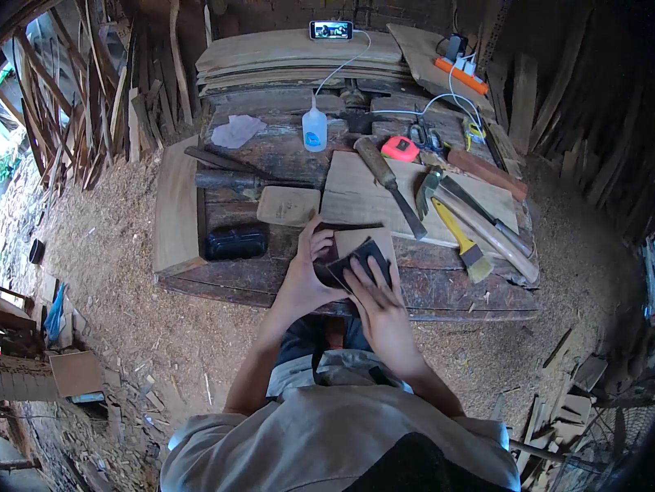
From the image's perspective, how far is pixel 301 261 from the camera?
352 millimetres

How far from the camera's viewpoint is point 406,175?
463 millimetres

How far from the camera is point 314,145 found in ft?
1.560

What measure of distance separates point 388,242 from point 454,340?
114.3 cm

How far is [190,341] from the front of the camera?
114.9cm

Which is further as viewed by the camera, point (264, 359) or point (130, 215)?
point (130, 215)

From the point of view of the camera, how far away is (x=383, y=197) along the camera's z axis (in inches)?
17.43

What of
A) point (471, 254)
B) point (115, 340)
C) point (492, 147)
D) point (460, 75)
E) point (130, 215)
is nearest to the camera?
point (471, 254)

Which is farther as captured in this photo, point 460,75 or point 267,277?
point 460,75

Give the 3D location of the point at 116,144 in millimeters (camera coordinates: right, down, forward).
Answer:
(-1829, -914, 1475)

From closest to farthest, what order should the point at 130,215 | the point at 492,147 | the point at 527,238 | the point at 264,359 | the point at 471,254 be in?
the point at 264,359 → the point at 471,254 → the point at 527,238 → the point at 492,147 → the point at 130,215

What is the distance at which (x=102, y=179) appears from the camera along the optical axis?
4.879 ft

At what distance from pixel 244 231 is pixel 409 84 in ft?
2.647

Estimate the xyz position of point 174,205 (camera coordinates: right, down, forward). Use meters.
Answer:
(-0.287, -0.079, 0.405)

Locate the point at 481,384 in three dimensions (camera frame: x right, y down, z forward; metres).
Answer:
(0.932, 0.806, 1.113)

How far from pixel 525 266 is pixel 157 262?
69.6 centimetres

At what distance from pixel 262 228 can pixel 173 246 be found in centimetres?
16.4

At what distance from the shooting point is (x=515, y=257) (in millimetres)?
391

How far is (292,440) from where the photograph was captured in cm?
21.0

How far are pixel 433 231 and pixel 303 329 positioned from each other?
426 mm

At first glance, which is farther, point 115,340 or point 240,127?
point 115,340

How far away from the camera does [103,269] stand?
47.87 inches

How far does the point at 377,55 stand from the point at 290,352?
0.996 m
